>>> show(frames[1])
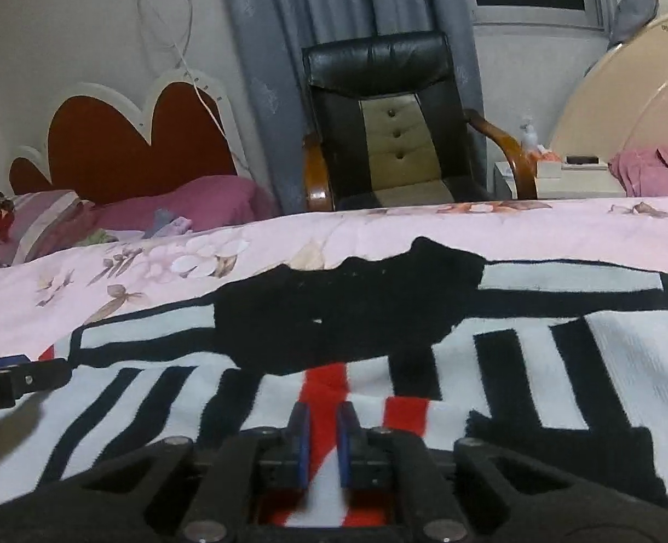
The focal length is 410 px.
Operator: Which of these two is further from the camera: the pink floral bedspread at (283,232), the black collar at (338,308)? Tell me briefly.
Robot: The pink floral bedspread.
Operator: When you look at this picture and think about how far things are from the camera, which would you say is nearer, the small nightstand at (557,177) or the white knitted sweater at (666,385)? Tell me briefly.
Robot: The white knitted sweater is closer to the camera.
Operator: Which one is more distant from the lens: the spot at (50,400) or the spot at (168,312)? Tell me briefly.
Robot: The spot at (168,312) sits farther back.
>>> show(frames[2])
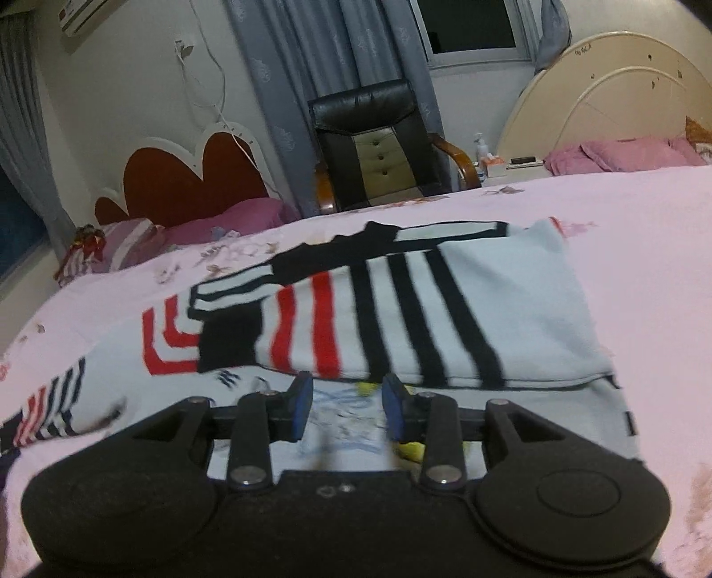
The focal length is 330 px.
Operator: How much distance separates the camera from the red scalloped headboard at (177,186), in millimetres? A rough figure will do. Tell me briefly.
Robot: About 1633 mm.
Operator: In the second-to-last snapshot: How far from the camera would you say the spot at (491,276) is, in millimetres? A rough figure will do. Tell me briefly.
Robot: I'd estimate 216 mm.
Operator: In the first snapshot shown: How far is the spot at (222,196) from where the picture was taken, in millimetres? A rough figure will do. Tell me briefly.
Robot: Roughly 1388 mm from the viewpoint.
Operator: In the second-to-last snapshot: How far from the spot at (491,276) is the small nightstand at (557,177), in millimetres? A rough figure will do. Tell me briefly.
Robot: Roughly 1229 mm in a straight line.
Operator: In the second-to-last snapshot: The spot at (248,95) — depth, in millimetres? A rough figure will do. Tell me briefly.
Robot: Roughly 1351 mm.
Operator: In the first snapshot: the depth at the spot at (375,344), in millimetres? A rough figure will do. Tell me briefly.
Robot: 193 mm, roughly.
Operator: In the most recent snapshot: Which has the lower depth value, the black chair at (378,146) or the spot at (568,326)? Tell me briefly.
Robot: the spot at (568,326)
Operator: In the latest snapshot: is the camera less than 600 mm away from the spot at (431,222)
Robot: Yes
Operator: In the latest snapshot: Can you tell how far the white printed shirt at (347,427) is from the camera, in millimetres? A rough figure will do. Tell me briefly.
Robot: 211 mm.
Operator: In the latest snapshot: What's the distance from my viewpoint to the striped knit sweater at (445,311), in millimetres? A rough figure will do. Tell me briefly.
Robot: Roughly 264 mm from the viewpoint.
